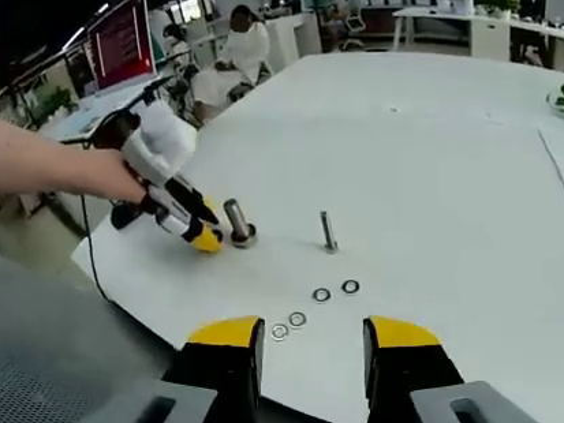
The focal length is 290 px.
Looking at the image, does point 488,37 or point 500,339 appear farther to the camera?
point 488,37

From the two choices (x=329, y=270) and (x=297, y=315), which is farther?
(x=329, y=270)

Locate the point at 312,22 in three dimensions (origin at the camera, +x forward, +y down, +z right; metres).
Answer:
(3.549, -2.756, 0.399)

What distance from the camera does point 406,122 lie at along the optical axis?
1.744 ft

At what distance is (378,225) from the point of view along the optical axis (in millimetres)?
355

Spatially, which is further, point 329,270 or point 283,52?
point 283,52

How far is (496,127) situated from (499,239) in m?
0.315

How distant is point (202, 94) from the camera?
227.8 cm

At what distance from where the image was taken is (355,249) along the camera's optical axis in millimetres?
339

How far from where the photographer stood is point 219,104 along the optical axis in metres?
2.337

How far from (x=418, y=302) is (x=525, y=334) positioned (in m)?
0.128

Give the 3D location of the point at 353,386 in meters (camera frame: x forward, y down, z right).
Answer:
(0.221, 0.161, 0.061)

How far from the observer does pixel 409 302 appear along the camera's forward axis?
0.268 m

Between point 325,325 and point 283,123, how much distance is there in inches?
19.50

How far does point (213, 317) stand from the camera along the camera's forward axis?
314 mm

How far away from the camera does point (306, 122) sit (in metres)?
0.628

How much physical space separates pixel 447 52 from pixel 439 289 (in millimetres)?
4444

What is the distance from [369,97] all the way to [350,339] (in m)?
0.597

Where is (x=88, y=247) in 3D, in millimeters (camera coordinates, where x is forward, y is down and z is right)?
(479, 78, -388)

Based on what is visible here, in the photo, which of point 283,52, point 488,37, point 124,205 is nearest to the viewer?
point 124,205

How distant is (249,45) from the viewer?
212.7cm

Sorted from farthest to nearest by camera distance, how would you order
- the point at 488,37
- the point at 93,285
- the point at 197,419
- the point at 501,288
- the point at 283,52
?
the point at 283,52 > the point at 488,37 > the point at 93,285 > the point at 501,288 > the point at 197,419

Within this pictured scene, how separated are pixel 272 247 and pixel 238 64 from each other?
2327mm
